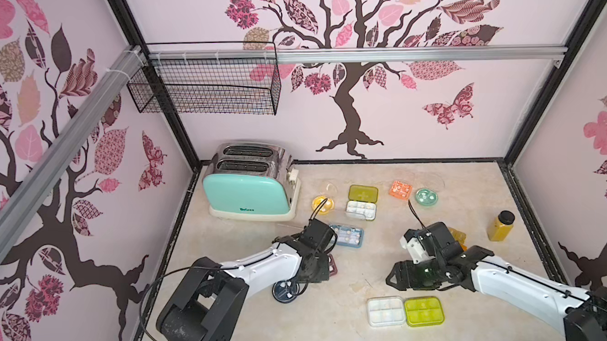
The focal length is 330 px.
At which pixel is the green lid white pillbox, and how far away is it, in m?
(418, 311), 0.868 m
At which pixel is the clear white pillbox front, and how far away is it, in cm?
(382, 311), 87.2 cm
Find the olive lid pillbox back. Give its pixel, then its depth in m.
(361, 203), 1.105 m
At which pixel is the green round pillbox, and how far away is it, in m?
(425, 196), 1.127 m
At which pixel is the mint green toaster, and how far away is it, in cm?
(252, 181), 97.5 cm
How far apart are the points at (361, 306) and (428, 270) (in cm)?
24.0
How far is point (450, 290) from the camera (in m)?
0.740
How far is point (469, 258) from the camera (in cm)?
64.0
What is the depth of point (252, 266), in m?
0.542
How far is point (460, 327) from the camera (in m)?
0.856
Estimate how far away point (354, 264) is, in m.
0.973
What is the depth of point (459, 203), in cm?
111.8
